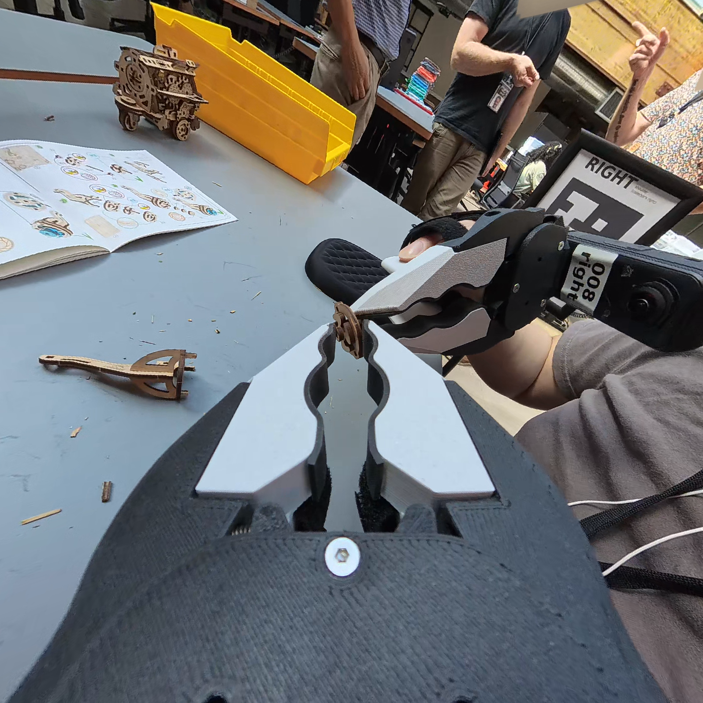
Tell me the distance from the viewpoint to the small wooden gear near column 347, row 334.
around 0.150 meters
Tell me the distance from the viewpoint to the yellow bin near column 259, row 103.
around 0.453 meters
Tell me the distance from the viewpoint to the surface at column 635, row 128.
around 1.047 meters
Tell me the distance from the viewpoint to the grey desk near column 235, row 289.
around 0.282 meters
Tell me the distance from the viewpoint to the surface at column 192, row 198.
around 0.339 meters
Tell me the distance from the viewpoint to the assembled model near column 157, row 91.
around 0.347 meters
